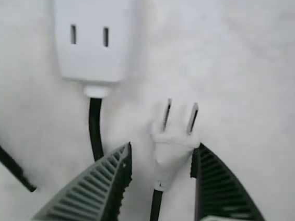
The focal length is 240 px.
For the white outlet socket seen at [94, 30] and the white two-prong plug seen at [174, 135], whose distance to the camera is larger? The white two-prong plug
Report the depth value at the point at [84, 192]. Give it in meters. Around 0.095 m
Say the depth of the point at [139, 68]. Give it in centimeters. Around 11.5 cm
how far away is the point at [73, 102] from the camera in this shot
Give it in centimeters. Around 12.2 cm
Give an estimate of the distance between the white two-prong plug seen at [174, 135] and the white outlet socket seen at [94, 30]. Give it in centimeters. Around 6.5 cm
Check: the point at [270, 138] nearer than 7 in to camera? Yes
